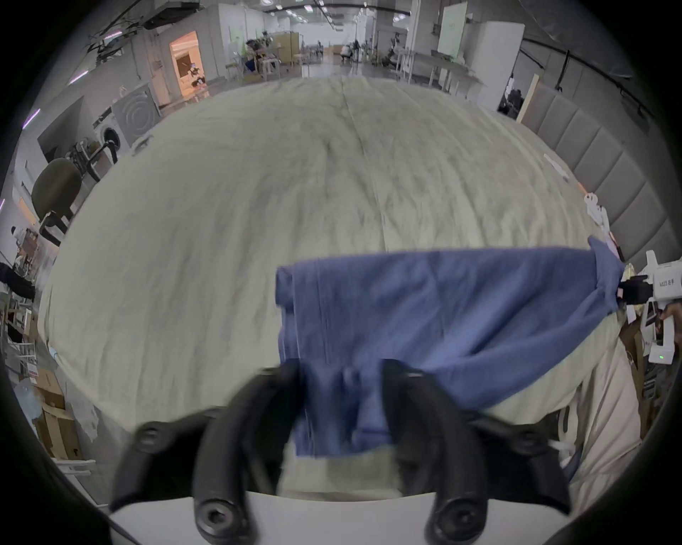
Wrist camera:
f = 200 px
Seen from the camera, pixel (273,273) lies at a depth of 6 inches.
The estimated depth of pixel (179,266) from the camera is 6 inches.
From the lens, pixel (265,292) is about 6 inches away.
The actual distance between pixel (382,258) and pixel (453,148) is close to 11 inches.
